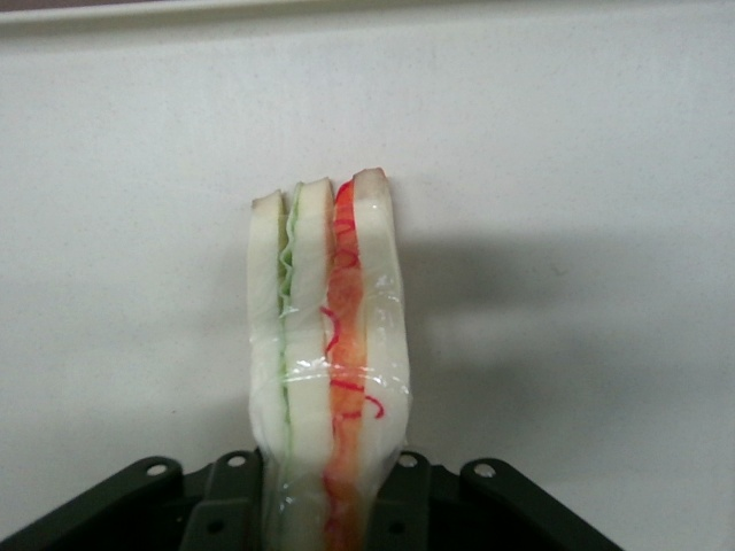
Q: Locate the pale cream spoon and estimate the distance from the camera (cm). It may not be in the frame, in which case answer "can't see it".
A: can't see it
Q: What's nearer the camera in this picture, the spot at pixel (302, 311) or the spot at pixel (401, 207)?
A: spot at pixel (302, 311)
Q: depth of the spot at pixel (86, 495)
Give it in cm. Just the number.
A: 10
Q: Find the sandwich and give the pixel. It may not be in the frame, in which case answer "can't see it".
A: (329, 346)
